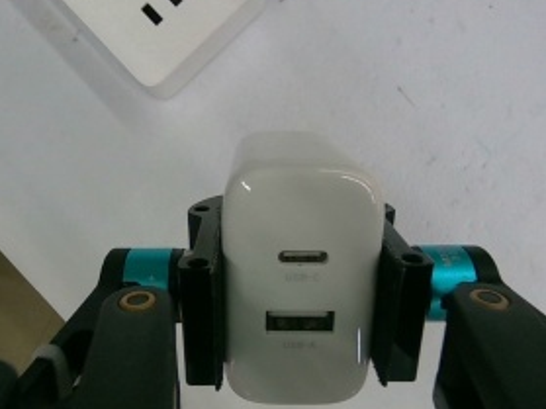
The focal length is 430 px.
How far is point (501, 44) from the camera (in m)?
0.240
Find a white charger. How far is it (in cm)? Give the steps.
Location: (302, 200)
Edge pixels: (226, 269), (376, 269)
Span in pixels = 376 − 226 = 150 px
Real span ≈ 3.0 cm
Depth = focal length × real span / span in pixels = 430 × 3.0 / 150 = 8.6 cm
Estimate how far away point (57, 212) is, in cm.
25.4
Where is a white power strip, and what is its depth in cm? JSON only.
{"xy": [163, 16], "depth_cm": 21.8}
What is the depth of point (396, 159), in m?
0.246
